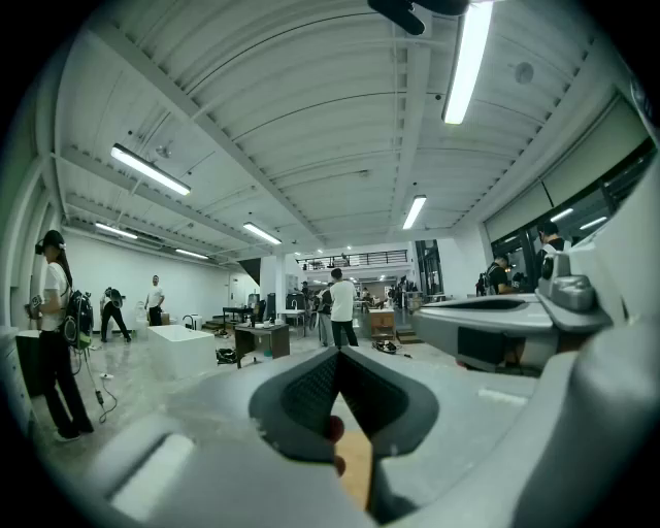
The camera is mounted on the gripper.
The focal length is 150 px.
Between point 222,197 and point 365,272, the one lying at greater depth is point 365,272.
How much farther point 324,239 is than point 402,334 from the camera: 0.94 metres.
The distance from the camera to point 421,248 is 5.03 metres.
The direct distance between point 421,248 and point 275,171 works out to 5.04 metres.
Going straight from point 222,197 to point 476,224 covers 4.73 metres.
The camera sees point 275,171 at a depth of 1.76 metres.
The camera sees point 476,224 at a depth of 2.44 metres.
